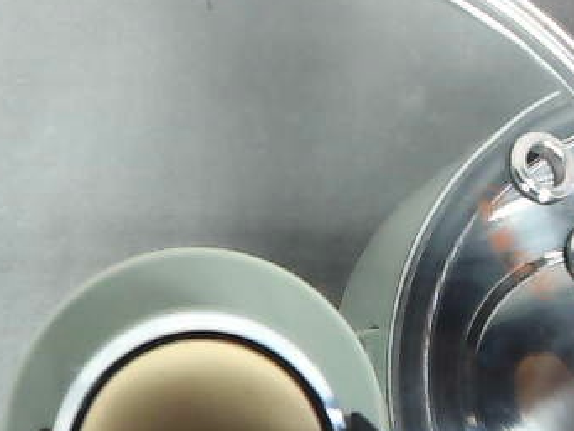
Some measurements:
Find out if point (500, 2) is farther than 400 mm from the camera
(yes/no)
No.
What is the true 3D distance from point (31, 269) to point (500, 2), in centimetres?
30.8 cm.
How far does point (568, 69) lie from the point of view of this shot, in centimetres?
18.4 cm.
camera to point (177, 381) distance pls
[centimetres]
10.9 cm.
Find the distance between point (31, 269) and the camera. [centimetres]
41.1 cm.
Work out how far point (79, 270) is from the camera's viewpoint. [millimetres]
413 mm.
